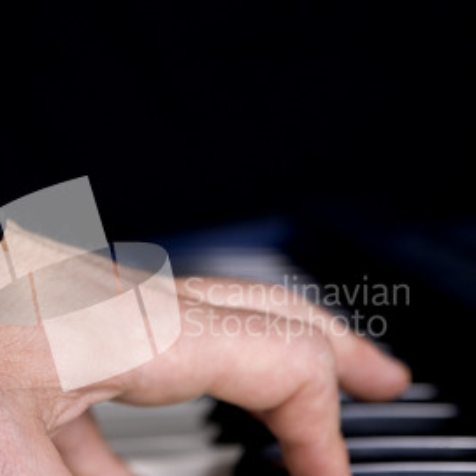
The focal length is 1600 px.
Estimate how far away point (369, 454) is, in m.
0.487
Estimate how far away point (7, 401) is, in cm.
42.0
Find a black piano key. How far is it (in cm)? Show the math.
Position in the image: (352, 422)
Endpoints: (211, 422), (461, 418)
Size in pixels = sqrt((461 - 211)^2 + (422 - 418)^2) = 250 px
Actual size: about 8.0 cm
Depth = focal length * actual size / size in pixels = 1600 * 8.0 / 250 = 51.2 cm
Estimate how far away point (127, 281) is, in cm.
48.2
